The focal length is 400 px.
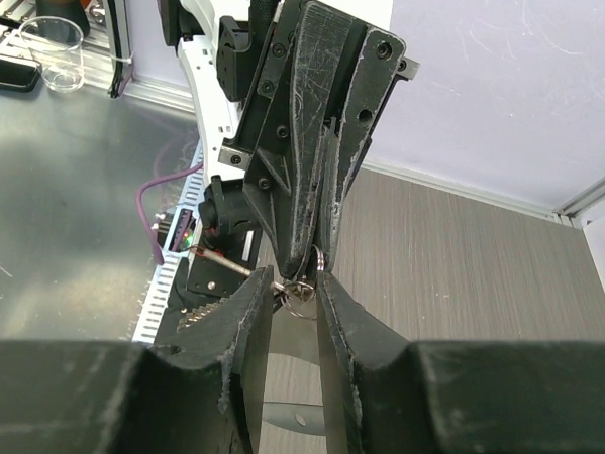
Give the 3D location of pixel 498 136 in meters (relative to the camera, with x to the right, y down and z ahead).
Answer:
(0.386, -0.178, 0.779)

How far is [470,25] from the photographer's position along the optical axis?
610mm

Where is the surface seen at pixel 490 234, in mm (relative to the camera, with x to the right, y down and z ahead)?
(374, 15, 786)

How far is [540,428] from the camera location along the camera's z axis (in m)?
0.030

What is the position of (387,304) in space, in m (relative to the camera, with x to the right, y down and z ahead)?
(0.137, 0.125, 0.640)

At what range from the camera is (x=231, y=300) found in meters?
0.108

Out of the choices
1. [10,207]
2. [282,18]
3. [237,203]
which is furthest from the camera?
[10,207]

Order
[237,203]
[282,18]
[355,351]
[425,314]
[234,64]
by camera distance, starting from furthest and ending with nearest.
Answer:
[425,314], [237,203], [234,64], [282,18], [355,351]

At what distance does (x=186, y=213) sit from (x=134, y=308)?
17.0 centimetres

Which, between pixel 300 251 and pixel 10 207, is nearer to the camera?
pixel 300 251

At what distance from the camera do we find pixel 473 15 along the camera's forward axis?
0.597m

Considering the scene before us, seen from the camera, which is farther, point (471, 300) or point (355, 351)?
point (471, 300)

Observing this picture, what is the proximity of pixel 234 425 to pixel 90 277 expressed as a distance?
0.546 metres

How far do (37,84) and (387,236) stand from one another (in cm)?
66.9

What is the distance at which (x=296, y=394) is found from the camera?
0.529 metres

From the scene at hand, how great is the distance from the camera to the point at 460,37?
2.055ft

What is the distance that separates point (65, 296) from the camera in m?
0.514

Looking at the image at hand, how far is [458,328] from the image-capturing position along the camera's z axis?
651mm

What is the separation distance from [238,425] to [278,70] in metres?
0.168

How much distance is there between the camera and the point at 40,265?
20.68 inches

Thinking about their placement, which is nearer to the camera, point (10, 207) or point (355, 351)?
point (355, 351)

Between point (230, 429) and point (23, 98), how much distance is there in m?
0.791

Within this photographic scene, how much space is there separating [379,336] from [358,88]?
13.3cm
